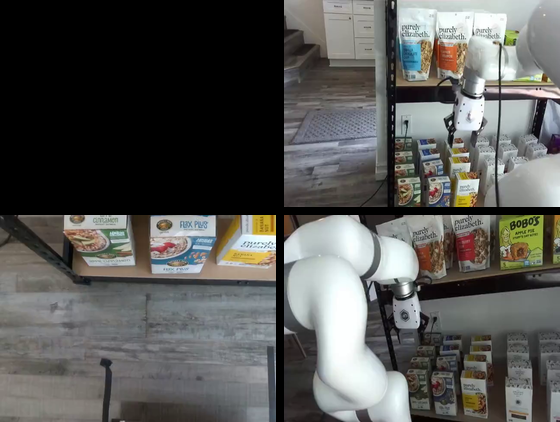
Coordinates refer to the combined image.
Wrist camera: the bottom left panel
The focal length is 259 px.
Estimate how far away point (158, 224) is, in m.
0.494
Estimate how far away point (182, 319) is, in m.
0.758
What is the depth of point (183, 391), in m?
0.743
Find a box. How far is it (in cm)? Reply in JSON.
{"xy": [182, 243], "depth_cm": 51.7}
